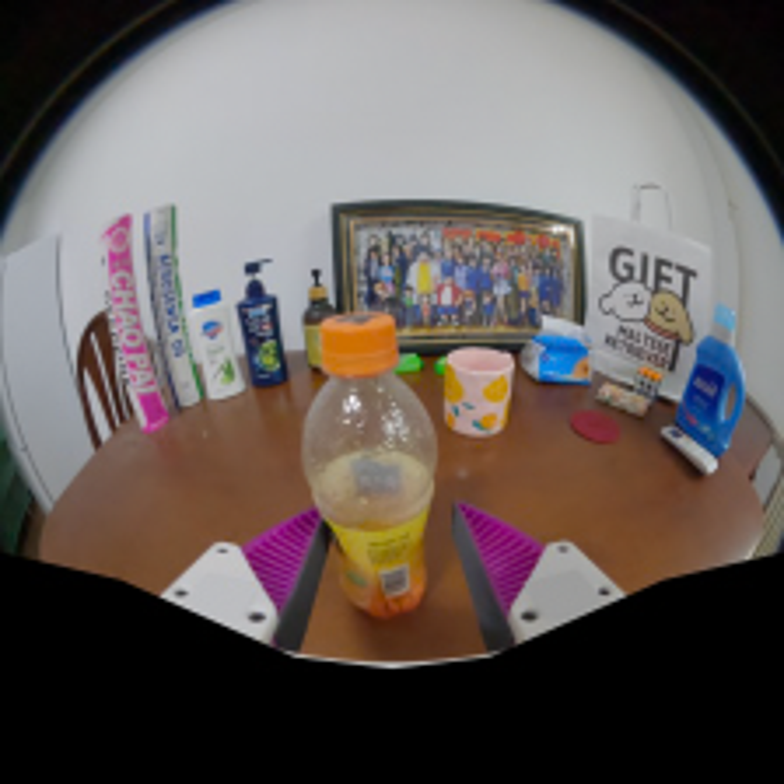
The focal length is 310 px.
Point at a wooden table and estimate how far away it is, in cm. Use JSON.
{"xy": [194, 474], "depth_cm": 33.6}
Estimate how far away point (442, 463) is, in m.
0.360
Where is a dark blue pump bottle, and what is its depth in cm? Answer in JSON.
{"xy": [264, 330], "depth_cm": 52.0}
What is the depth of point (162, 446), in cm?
38.8
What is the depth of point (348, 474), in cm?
11.5
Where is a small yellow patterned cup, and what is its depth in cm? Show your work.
Pixel: (481, 390)
Edge pixels: (446, 392), (509, 392)
Size in pixels = 509 - 446 = 63 px
True size ≈ 8.2 cm
Distance = focal length × true size / size in pixels = 310 × 8.2 / 63 = 40.3 cm
